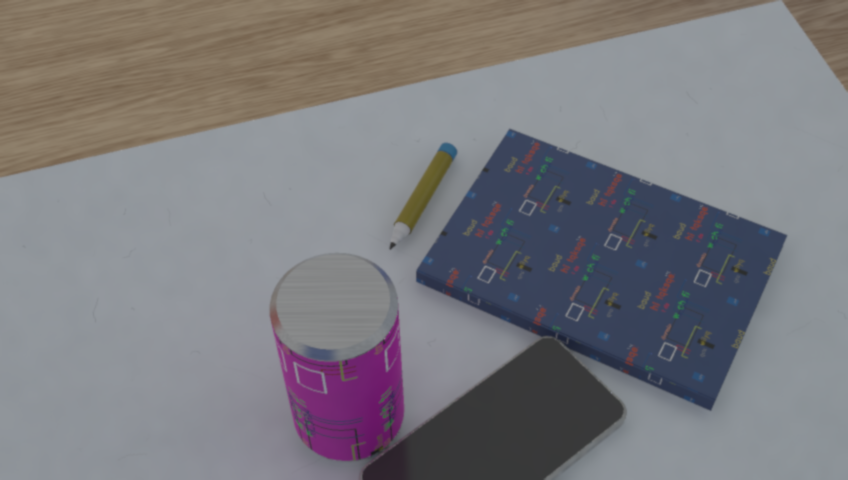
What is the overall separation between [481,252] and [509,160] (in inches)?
3.14

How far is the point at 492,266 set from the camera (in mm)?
730

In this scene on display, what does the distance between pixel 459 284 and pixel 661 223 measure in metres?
0.140

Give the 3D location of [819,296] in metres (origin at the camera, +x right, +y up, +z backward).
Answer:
(0.251, -0.036, -0.728)

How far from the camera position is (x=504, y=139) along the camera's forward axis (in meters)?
0.793

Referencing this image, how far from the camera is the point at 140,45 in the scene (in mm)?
2001

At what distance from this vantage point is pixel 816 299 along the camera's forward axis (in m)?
0.727

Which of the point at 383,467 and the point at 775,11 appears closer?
the point at 383,467

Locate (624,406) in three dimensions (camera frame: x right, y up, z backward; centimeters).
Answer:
(11.8, -9.8, -67.5)

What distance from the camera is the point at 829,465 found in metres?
0.659

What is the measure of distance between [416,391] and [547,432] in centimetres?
8.3

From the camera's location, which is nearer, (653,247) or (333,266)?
(333,266)

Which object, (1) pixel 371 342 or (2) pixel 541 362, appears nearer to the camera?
(1) pixel 371 342

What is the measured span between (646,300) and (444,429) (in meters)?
0.152

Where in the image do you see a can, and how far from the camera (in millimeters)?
(340, 354), 569 millimeters

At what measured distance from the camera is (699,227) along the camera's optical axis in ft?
2.447

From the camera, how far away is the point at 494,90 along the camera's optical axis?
2.752 feet

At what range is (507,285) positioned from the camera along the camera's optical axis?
2.366 ft
